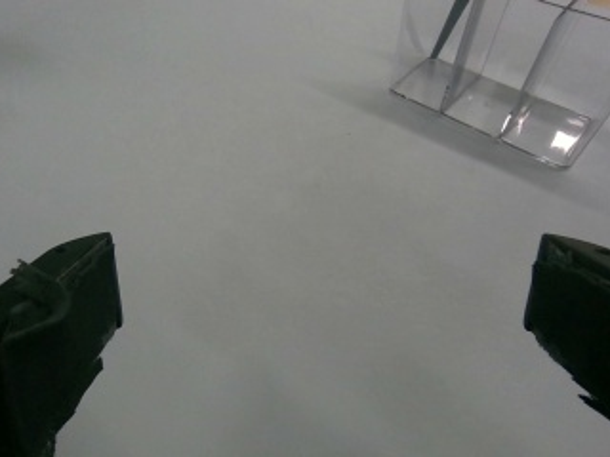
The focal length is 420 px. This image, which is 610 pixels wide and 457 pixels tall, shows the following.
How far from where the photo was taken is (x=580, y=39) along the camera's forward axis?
8.31 inches

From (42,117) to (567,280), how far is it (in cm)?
34.2

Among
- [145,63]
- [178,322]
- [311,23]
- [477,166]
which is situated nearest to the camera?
[178,322]

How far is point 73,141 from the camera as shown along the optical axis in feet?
0.922

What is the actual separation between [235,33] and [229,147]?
5.65 inches

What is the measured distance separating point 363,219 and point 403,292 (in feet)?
0.159

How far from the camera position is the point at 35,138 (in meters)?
0.284

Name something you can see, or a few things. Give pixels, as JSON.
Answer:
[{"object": "clear box", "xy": [525, 77]}]

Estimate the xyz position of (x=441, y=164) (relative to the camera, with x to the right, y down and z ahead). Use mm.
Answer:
(84, -40, 262)

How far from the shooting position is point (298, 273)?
0.718 feet

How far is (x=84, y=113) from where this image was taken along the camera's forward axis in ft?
0.982

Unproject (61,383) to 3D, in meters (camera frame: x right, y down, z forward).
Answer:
(-0.039, 0.025, 0.064)

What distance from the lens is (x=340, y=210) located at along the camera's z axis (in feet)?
0.798

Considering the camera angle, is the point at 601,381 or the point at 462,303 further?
the point at 462,303

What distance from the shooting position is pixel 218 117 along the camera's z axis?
0.963ft

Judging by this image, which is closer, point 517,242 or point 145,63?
point 517,242

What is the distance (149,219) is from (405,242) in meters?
0.147

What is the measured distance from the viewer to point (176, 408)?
0.590 feet
